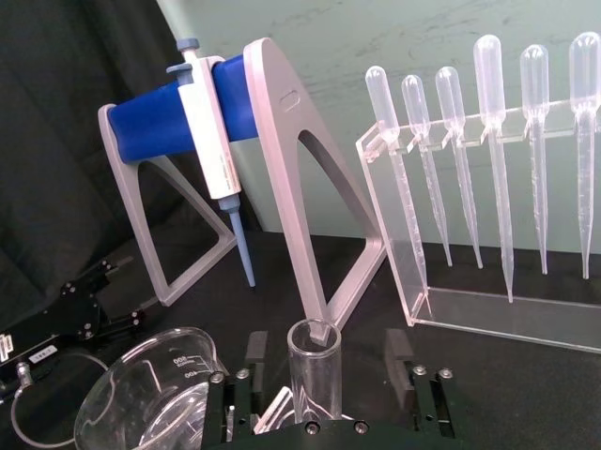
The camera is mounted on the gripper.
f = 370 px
Need depth of the spot at pixel x=46, y=226 from the camera. Give it in centimeters. Answer: 73 cm or so.
What's the depth to the spot at pixel x=122, y=77? Give it in centimeters. Answer: Around 79 cm.
Give me the range from the camera to the spot at pixel x=227, y=299. Give it in centimeters. Answer: Roughly 52 cm from the viewpoint.
Is it more than 140 cm from the camera to the spot at pixel x=566, y=176? Answer: No
